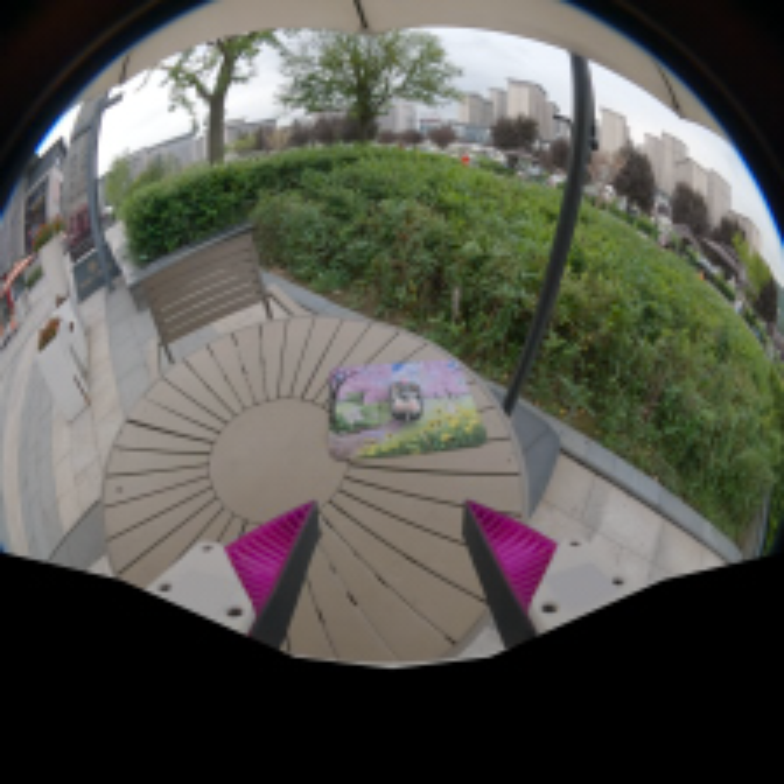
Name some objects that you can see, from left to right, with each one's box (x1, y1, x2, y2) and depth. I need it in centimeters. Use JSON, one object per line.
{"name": "brown slatted chair", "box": [140, 228, 273, 364], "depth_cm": 99.0}
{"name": "colorful floral placemat", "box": [329, 360, 486, 462], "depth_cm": 56.8}

